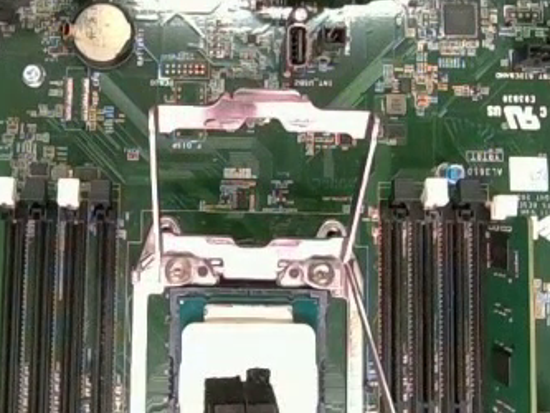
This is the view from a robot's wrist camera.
closer one (the socket at pixel (164, 364), the spot at pixel (213, 113)) = The spot at pixel (213, 113)
camera depth of the spot at pixel (395, 308) = 8.8 inches
distance camera to the chip at pixel (248, 344) = 8.4 inches
d(the spot at pixel (58, 248), the spot at pixel (213, 113)) = 3.1 inches
range to the spot at pixel (413, 48) = 9.0 inches
lens-to-spot at pixel (483, 334) distance = 8.8 inches
sensor-to-spot at pixel (334, 230) distance = 8.8 inches
